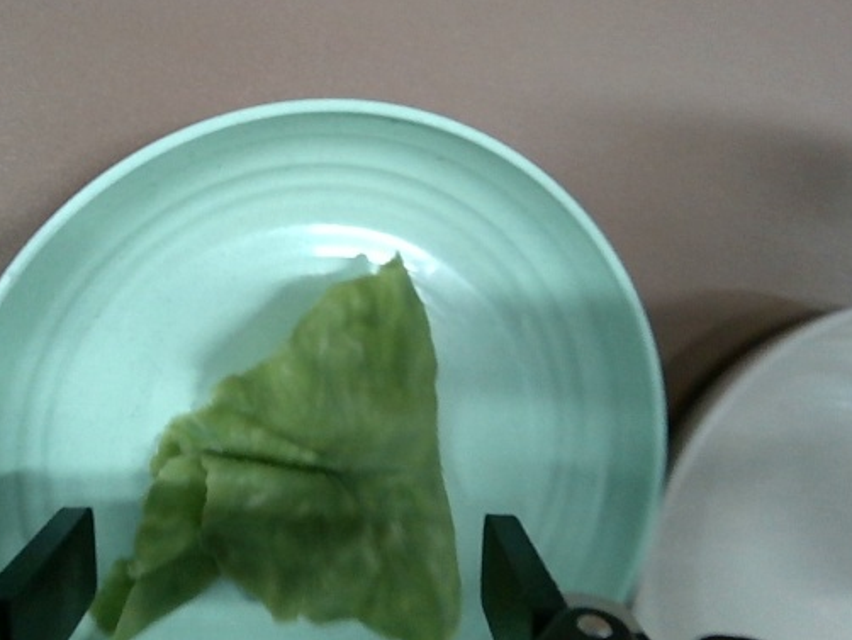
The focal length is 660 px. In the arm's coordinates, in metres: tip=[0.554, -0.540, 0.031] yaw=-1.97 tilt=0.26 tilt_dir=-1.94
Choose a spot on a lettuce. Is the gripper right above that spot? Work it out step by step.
Lettuce: pixel (311, 460)
Spot straight below the gripper: (281, 525)
Gap right in the image ≈ 0.008 m
Gap up in the image ≈ 0.016 m
Image right, in the arm's axes = (cos(yaw), sin(yaw)) = (cos(-1.97), sin(-1.97)) = (-0.389, -0.921)
Image up, in the arm's axes = (-sin(yaw), cos(yaw)) = (0.921, -0.389)
Move = gap right × image right + gap up × image up = 0.008 × (-0.389, -0.921) + 0.016 × (0.921, -0.389) = (0.012, -0.014) m
Target = tip + move = (0.554, -0.540) + (0.012, -0.014) = (0.566, -0.554) m
Length of the move = √(0.012² + (-0.014)²) = 0.018 m
Lined up (within 0.02 m)? 0.018 < 0.02, so yes
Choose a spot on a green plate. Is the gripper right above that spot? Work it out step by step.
Green plate: pixel (90, 323)
Spot straight below the gripper: (281, 525)
Gap right in the image ≈ -0.047 m
Gap up in the image ≈ 0.055 m
Image right, in the arm's axes = (cos(yaw), sin(yaw)) = (cos(-1.97), sin(-1.97)) = (-0.389, -0.921)
Image up, in the arm's axes = (-sin(yaw), cos(yaw)) = (0.921, -0.389)
Move = gap right × image right + gap up × image up = -0.047 × (-0.389, -0.921) + 0.055 × (0.921, -0.389) = (0.069, 0.022) m
Target = tip + move = (0.554, -0.540) + (0.069, 0.022) = (0.623, -0.518) m
Length of the move = √(0.069² + 0.022²) = 0.072 m
Lined up (within 0.02 m)? 0.072 ≥ 0.02, so no
